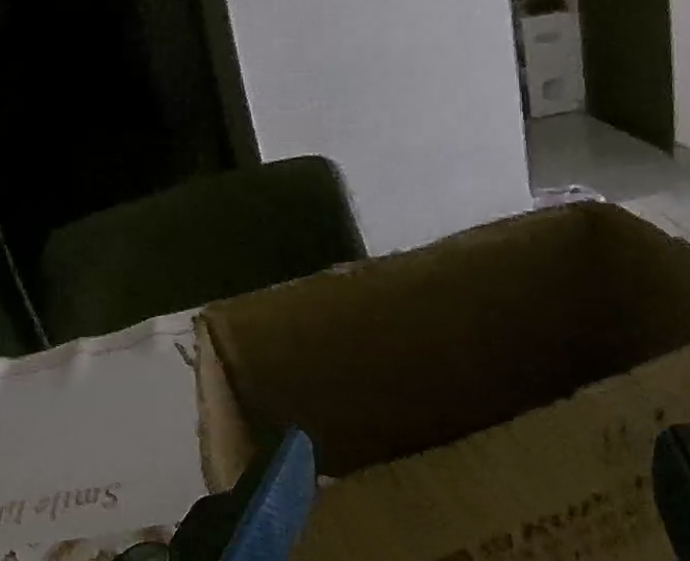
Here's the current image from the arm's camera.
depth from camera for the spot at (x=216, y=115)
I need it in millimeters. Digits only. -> 1405
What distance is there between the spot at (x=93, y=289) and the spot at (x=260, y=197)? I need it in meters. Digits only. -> 0.211
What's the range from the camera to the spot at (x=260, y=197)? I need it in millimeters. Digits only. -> 679
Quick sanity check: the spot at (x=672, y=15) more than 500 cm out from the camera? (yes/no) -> No
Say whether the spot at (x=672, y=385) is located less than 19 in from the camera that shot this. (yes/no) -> Yes
